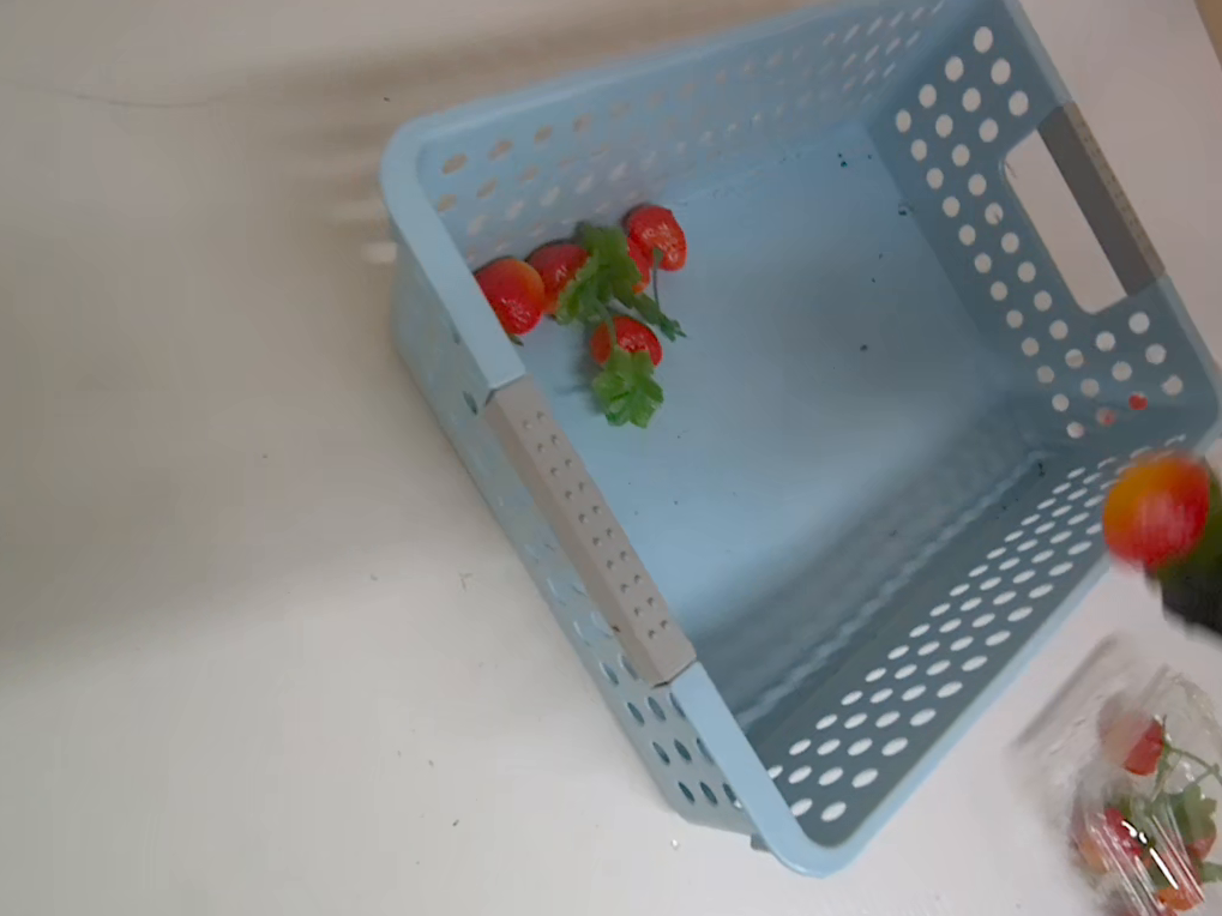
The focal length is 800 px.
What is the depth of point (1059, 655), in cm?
38.1
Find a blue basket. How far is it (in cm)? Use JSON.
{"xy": [807, 560], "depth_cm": 32.7}
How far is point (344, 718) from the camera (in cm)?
23.9
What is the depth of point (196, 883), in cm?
21.5
